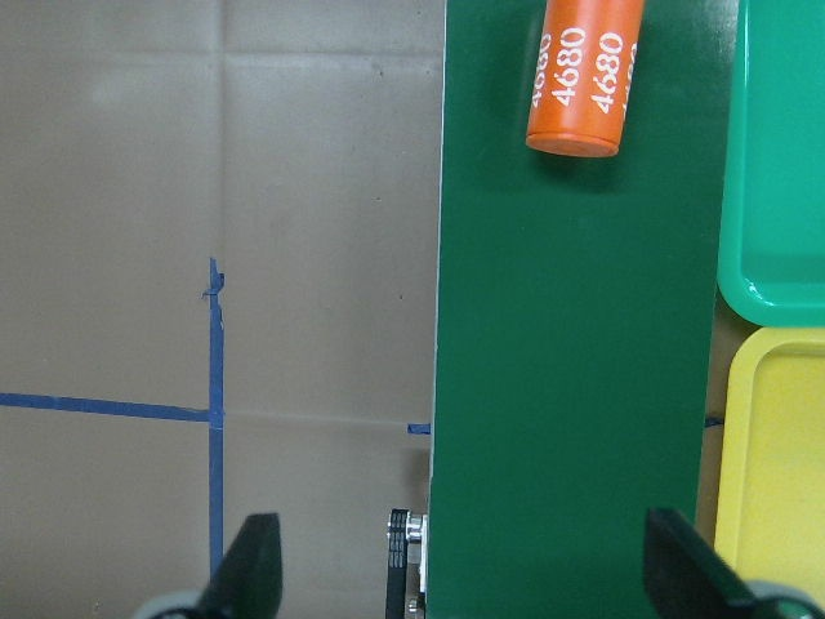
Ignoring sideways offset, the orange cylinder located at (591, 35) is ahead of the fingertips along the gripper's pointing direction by 12.6 cm.
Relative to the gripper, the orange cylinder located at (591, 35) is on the right.
